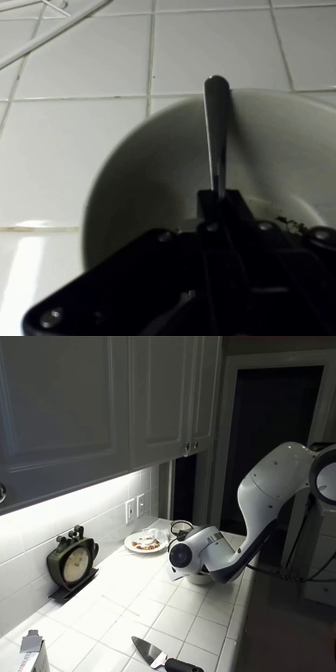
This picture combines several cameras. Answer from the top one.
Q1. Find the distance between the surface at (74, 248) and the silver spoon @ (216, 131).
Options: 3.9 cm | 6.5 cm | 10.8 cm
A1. 10.8 cm

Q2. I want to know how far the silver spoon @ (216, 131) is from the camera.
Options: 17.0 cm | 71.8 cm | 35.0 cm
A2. 17.0 cm

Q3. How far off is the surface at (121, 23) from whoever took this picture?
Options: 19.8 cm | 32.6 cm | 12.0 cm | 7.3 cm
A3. 32.6 cm

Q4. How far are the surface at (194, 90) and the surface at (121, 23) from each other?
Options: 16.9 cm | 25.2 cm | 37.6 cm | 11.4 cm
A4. 11.4 cm

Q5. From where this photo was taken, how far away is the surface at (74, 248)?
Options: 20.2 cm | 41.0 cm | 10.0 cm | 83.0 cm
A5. 20.2 cm

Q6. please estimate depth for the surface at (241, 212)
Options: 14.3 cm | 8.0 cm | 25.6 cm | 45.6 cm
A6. 14.3 cm

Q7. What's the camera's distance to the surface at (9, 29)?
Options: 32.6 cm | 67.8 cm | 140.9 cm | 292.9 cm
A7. 32.6 cm

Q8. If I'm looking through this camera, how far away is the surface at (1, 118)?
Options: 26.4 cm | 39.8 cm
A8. 26.4 cm

